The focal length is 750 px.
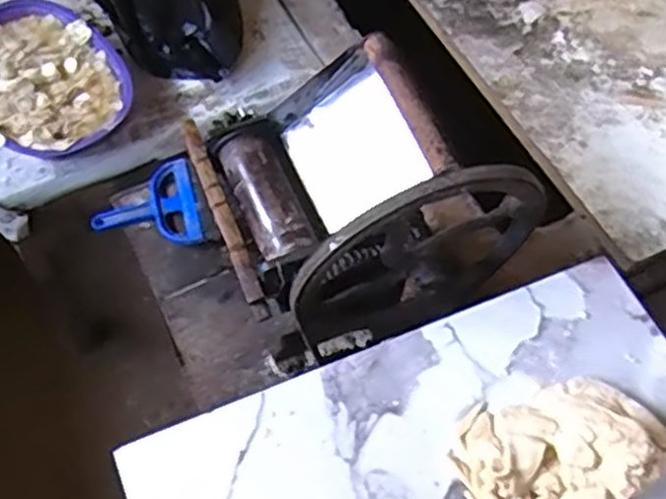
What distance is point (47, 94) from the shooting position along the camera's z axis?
1.029 metres

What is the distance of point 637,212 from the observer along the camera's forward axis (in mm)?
1018

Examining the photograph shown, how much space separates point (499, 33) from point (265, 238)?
640 mm

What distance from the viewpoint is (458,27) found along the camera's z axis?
1173mm

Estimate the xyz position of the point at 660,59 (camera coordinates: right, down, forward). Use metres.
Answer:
(0.491, -0.285, 1.163)

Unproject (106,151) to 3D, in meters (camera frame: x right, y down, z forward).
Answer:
(-0.325, -0.140, 1.055)

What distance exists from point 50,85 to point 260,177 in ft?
1.522

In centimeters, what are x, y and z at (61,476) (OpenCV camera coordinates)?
(-56.3, 47.3, 151.0)

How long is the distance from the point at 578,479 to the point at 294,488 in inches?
8.91

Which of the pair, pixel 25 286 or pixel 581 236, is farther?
pixel 25 286

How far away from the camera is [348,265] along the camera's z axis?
2.320 feet

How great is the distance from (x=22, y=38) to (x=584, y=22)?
853 millimetres

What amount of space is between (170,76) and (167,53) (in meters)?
0.035

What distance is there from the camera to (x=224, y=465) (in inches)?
24.37

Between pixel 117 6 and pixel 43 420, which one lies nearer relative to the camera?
pixel 117 6

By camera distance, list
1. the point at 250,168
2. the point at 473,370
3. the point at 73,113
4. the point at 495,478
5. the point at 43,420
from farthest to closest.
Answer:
the point at 43,420, the point at 73,113, the point at 250,168, the point at 473,370, the point at 495,478

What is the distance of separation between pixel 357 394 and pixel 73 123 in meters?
0.607

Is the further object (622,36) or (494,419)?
(622,36)

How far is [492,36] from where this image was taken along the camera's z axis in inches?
46.18

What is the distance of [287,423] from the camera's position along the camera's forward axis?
0.641 m

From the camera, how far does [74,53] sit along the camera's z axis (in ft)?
3.541

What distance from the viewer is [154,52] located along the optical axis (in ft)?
3.554

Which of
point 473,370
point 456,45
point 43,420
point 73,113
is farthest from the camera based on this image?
point 43,420
